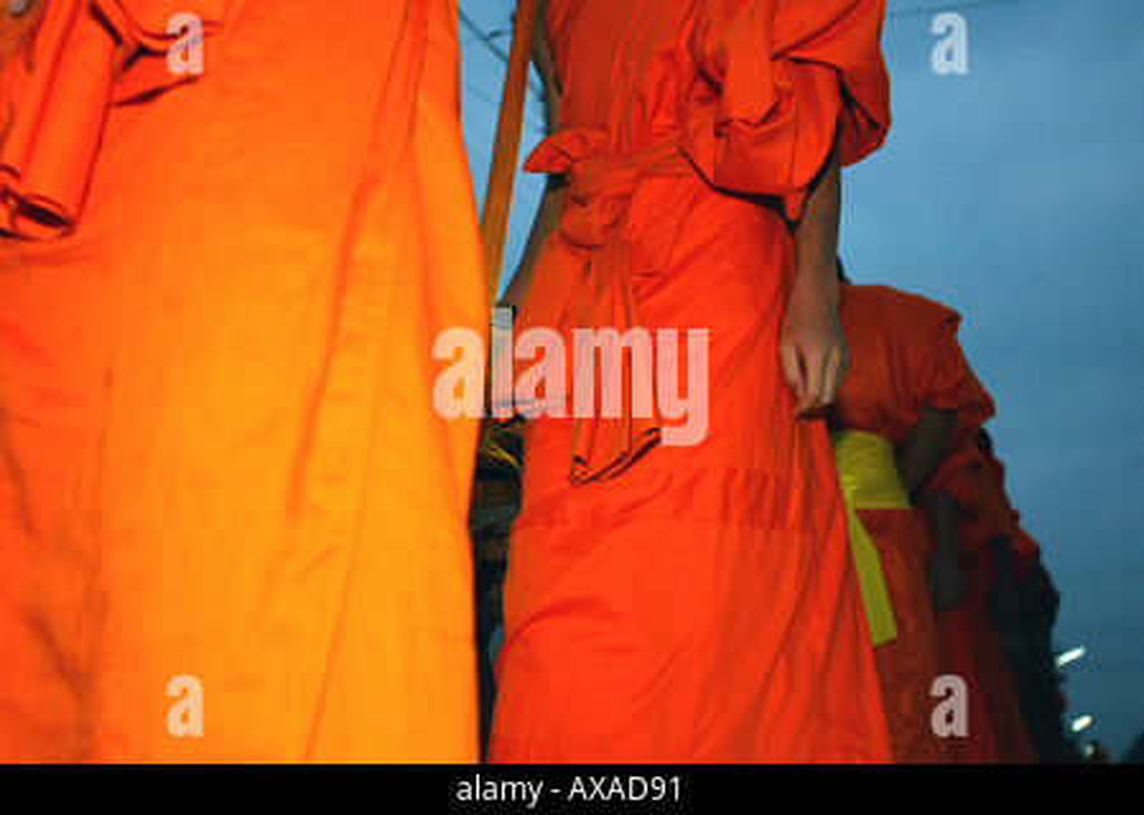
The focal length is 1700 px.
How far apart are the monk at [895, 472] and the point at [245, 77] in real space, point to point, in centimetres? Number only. 208
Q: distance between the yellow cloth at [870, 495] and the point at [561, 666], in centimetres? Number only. 155
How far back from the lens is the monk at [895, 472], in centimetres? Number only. 378
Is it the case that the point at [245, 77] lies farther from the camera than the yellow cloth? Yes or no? no
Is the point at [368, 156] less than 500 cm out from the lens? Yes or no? yes
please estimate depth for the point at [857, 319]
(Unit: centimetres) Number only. 388
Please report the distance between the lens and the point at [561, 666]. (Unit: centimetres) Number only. 229
